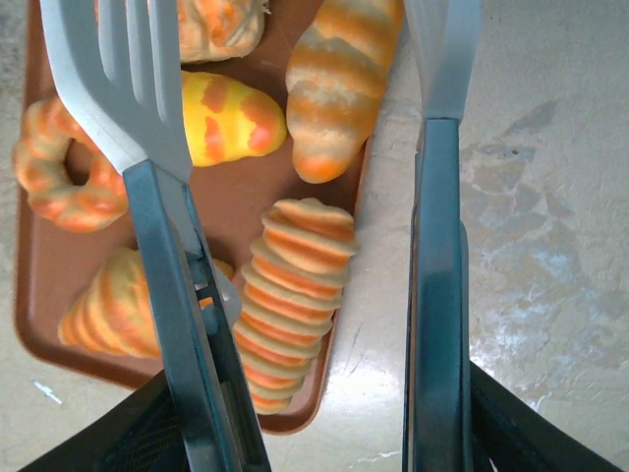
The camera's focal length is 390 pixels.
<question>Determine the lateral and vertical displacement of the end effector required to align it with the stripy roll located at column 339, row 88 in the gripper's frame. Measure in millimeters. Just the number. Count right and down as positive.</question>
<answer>[10, -45]</answer>
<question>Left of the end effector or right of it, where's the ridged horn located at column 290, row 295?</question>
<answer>left</answer>
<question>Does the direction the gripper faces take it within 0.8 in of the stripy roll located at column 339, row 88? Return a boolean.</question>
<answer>false</answer>
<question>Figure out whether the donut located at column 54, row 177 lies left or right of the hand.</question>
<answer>left</answer>
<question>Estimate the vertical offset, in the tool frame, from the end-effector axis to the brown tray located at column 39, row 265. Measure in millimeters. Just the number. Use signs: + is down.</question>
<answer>99</answer>
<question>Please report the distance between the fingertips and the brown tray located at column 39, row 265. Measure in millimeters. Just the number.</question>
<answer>323</answer>
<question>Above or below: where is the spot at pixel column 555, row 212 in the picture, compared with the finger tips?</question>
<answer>above</answer>
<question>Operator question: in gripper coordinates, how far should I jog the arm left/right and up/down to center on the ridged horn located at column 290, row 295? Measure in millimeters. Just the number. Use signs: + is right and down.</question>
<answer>[-18, 66]</answer>
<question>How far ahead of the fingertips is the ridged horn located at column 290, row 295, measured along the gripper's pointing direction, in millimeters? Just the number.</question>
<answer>117</answer>
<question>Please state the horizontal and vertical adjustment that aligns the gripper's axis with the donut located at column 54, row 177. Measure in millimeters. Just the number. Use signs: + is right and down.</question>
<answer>[-200, 23]</answer>
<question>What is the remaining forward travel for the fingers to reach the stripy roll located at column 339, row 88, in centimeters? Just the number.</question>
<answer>15.8</answer>
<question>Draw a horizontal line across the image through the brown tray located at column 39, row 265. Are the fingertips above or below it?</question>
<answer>below</answer>
